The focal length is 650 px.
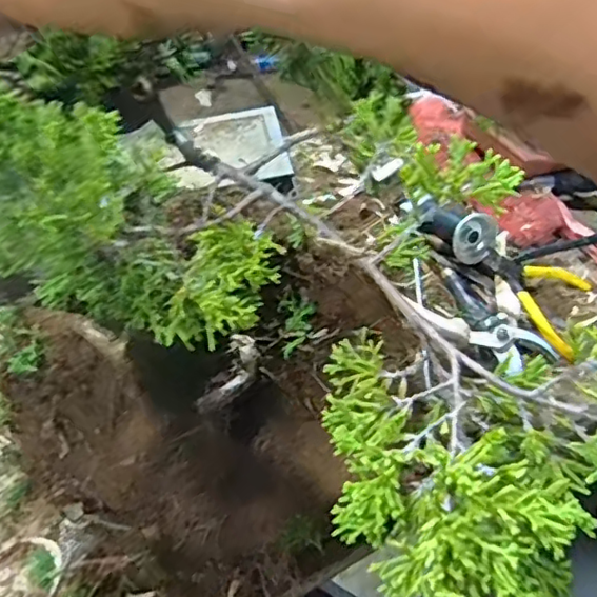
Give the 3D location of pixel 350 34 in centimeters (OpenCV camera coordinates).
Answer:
(1.6, -8.1, 19.6)

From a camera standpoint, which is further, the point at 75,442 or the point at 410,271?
the point at 410,271

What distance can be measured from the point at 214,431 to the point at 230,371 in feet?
0.114

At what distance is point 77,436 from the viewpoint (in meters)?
0.401

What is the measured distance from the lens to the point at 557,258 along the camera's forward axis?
64.3 centimetres

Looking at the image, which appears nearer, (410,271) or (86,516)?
(86,516)

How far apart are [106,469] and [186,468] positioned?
4.7 centimetres

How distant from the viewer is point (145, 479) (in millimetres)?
390

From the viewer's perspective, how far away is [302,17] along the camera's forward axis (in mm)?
192

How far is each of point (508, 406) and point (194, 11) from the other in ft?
0.456

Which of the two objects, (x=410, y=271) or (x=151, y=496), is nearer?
(x=151, y=496)

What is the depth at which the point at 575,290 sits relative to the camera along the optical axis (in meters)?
0.611

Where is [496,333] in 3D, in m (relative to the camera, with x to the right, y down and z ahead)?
(0.171, 0.030, 0.546)

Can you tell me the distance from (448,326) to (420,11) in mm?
400

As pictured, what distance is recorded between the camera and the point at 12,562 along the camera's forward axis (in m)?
0.495

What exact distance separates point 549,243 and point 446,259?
0.334 feet

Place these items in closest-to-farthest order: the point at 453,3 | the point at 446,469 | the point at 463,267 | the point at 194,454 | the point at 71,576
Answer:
the point at 446,469 → the point at 453,3 → the point at 194,454 → the point at 71,576 → the point at 463,267

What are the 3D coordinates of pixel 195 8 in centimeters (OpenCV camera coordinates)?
(-2.9, -8.3, 18.7)

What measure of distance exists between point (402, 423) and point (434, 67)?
121 mm

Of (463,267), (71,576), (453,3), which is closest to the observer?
(453,3)

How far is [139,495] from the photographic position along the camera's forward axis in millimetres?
390

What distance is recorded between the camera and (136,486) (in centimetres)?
39.0

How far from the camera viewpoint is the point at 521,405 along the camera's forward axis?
145 millimetres
